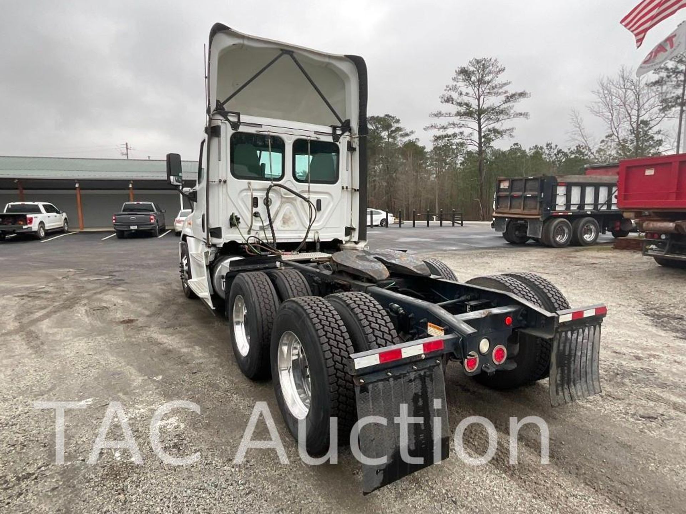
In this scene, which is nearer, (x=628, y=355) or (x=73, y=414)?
(x=73, y=414)

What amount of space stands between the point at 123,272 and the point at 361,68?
804 cm

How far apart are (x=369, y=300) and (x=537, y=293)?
1.47 metres

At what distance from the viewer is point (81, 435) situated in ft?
9.38

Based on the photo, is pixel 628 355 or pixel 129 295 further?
pixel 129 295

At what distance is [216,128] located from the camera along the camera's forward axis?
484 centimetres

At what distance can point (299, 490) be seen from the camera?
7.53 feet

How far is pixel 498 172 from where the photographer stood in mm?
40998

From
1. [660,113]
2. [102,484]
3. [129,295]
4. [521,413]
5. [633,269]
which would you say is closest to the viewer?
[102,484]

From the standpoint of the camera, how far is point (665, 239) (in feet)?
28.2

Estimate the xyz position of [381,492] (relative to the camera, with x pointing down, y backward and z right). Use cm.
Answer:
(129, -229, 21)

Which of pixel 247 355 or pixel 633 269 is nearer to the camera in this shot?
pixel 247 355

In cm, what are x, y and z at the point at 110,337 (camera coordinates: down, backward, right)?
(98, -510, -285)

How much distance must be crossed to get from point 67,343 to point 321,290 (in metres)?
3.14

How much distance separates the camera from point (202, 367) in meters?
4.07

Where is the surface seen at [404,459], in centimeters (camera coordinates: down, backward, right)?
(105, -215, 32)

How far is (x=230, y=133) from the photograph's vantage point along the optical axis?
4.89m

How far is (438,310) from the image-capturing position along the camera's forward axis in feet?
8.58

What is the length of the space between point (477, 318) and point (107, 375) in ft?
11.1

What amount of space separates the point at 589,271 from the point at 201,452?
9569 mm

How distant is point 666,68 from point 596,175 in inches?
693

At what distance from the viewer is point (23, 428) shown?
9.68 feet

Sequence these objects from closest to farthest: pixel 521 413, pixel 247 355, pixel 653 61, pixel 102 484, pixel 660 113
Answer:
pixel 102 484
pixel 521 413
pixel 247 355
pixel 653 61
pixel 660 113
